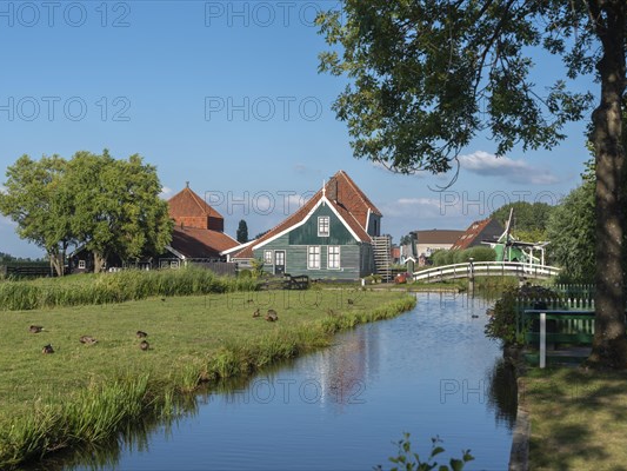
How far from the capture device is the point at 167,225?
61.6 metres

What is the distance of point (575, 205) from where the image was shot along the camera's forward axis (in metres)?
28.1

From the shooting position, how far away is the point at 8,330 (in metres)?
20.8

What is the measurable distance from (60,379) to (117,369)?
1029 millimetres

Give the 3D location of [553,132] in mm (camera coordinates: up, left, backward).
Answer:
(2453, -5718, -18234)

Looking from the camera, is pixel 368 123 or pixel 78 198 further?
pixel 78 198

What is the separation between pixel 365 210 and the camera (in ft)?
214

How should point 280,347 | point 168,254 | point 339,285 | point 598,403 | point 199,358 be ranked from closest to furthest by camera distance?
point 598,403, point 199,358, point 280,347, point 339,285, point 168,254

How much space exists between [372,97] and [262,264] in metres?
39.9

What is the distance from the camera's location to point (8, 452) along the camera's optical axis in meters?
9.43

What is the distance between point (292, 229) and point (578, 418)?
4900 cm

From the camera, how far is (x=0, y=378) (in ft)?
44.6

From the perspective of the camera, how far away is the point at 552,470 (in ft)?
26.7

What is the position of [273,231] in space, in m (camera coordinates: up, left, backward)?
(0.33, 3.16, -60.69)

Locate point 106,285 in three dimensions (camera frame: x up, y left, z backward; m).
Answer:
(-2.17, 8.97, -33.33)

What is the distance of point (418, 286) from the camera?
5360cm

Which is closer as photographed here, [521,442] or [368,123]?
[521,442]

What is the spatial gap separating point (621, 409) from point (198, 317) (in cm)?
1746

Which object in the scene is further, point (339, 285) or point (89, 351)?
point (339, 285)

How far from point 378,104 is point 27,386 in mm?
10061

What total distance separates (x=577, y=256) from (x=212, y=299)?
16.3m

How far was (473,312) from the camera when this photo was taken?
35033 mm

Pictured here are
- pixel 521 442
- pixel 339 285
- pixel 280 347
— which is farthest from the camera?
pixel 339 285
